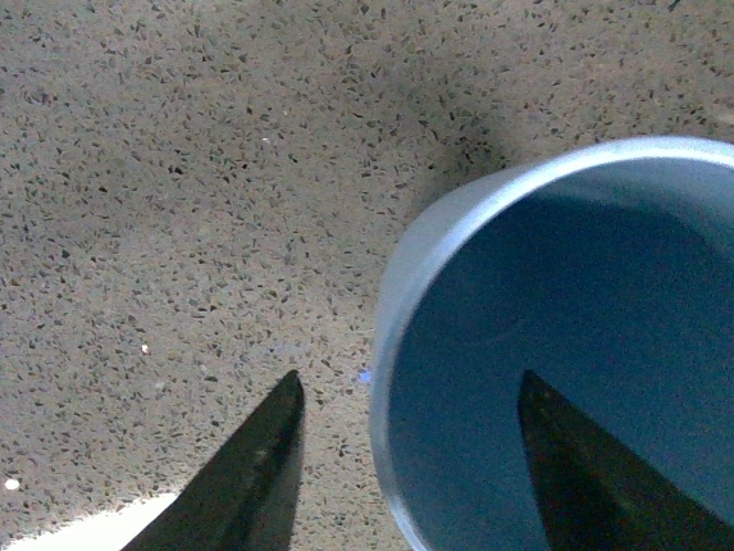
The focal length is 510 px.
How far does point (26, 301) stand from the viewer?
0.563 ft

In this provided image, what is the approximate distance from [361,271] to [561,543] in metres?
0.108

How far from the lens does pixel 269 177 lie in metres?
0.170

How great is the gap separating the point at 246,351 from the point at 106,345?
0.159 feet

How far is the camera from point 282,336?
0.177 metres

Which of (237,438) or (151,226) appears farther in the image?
(151,226)

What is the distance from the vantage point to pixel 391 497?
2.92 inches

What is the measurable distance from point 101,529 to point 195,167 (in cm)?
13.7

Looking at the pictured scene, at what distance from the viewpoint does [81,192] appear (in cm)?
16.8

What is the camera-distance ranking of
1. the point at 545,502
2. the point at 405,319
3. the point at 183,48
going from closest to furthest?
1. the point at 405,319
2. the point at 545,502
3. the point at 183,48

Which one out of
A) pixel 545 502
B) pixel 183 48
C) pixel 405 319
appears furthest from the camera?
pixel 183 48

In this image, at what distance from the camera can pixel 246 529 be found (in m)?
0.068

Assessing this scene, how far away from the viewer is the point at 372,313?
177 millimetres

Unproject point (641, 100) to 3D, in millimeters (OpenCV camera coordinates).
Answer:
(92, -58, 172)

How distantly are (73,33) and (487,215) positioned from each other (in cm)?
16.0

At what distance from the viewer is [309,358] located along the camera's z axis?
0.179m

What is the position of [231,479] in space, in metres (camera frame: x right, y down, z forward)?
(-0.018, 0.028, 0.069)

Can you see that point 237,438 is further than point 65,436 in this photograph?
No

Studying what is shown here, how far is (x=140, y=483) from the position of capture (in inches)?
7.18

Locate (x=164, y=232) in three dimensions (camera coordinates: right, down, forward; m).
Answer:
(-0.068, -0.014, 0.171)

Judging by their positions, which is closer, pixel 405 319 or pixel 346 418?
pixel 405 319

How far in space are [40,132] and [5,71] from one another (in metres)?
0.021

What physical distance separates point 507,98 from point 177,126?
0.109 m
